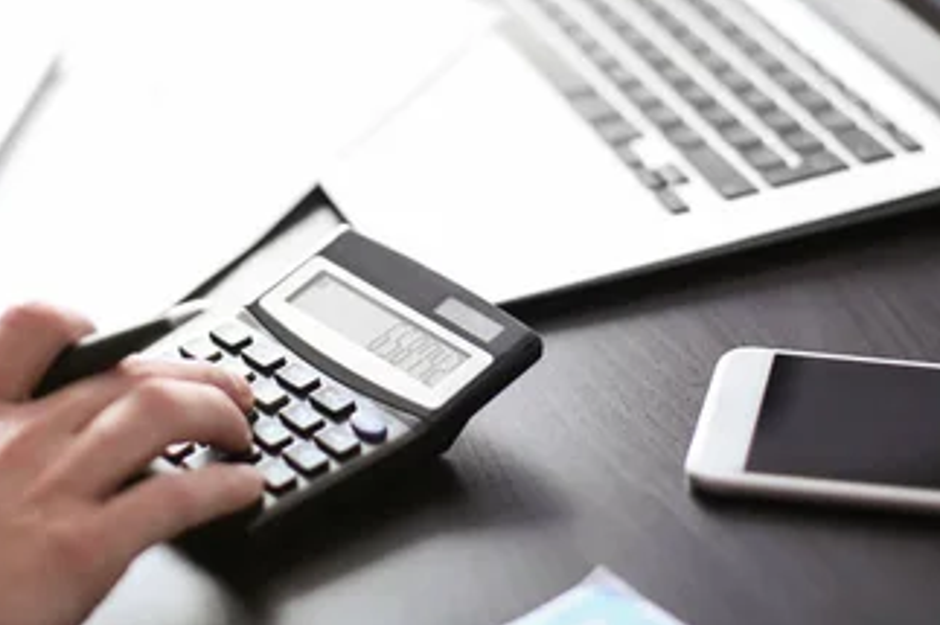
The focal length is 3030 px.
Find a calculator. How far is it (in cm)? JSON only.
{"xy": [350, 373], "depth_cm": 87.8}
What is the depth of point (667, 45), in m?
1.043
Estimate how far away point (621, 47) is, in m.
1.043
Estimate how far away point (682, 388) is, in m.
0.891
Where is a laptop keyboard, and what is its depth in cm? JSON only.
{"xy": [670, 62], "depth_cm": 103.1}
